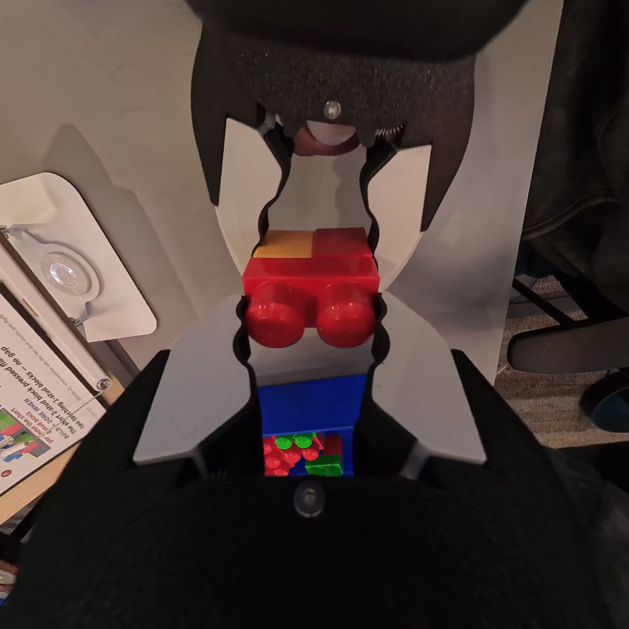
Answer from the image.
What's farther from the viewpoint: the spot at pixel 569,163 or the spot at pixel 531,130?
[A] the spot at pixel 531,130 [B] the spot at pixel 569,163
[B]
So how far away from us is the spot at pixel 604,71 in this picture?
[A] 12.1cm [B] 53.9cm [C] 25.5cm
[C]
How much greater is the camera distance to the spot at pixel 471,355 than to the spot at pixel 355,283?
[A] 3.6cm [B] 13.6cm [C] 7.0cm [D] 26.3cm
[D]
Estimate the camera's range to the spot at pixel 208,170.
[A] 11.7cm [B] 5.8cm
[A]
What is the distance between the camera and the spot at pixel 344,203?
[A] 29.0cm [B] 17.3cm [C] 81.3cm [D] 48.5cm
[A]
